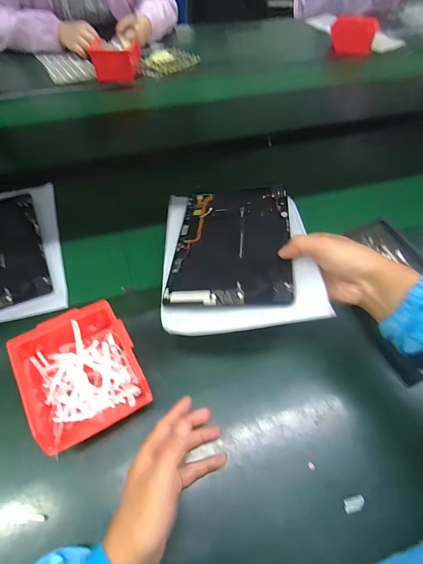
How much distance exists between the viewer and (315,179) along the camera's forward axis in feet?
5.545

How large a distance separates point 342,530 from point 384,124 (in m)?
1.574

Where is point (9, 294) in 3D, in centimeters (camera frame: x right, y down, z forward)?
(-30.0, 1.8, 49.3)

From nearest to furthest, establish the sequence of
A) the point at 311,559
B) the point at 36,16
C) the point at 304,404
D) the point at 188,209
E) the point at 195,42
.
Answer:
the point at 311,559 → the point at 304,404 → the point at 188,209 → the point at 36,16 → the point at 195,42

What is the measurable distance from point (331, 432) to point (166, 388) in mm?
217

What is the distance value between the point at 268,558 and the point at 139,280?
1.245 feet

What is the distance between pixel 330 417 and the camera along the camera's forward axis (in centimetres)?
42.3

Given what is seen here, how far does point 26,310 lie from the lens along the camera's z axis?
0.477 m

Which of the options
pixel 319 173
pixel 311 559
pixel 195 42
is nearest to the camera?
pixel 311 559

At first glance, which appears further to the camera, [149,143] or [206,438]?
[149,143]

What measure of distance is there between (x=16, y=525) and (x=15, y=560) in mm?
29

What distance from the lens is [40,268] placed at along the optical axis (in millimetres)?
518

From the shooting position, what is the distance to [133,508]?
0.941 feet

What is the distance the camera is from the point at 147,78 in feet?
2.956

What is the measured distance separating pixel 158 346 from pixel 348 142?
4.910 feet

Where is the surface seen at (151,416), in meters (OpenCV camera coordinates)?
(-0.077, 0.172, 0.424)

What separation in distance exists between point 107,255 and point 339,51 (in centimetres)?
101.0

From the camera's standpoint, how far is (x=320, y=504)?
0.368 m

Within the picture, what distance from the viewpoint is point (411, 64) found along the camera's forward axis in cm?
132.7

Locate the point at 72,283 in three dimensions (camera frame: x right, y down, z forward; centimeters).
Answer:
(-21.5, 0.3, 50.9)

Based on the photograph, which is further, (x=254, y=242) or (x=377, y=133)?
(x=377, y=133)

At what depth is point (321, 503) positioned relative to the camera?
0.369 metres

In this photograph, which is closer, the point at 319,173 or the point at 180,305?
the point at 180,305
